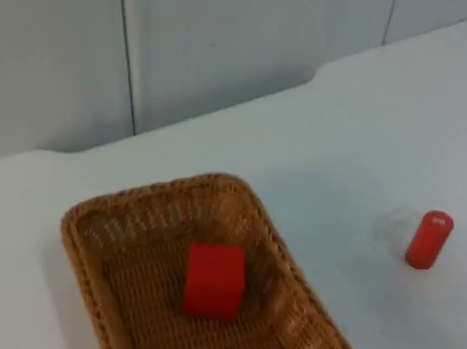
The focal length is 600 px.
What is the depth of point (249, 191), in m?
0.59
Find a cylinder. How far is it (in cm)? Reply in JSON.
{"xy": [428, 241], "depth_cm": 58.5}
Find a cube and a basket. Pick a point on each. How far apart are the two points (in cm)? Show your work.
Cube: pixel (213, 280), depth: about 51.3 cm
Basket: pixel (115, 325), depth: about 51.6 cm
Offset in the image plane: about 9.3 cm
Depth offset = 51.6 - 51.3 = 0.3 cm
Total distance = sqrt(offset in the image plane^2 + depth offset^2) = sqrt(9.3^2 + 0.3^2) = 9.3 cm
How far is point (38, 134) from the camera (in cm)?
71.2
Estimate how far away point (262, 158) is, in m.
0.72
